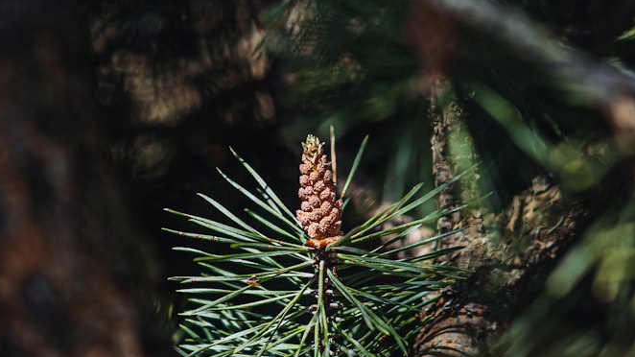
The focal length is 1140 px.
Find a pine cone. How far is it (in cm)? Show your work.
Location: (317, 194)
Edges: (311, 135), (323, 238)
Span in pixels = sqrt((323 - 311)**2 + (238 - 135)**2) = 104 px
Physical span ~ 3.9 cm
Distance = focal length * physical span / span in pixels = 1140 * 3.9 / 104 = 42.8 cm
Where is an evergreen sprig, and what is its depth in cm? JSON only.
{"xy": [301, 321], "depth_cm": 45.6}
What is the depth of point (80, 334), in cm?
33.4
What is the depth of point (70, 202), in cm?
33.5
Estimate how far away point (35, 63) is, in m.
0.335
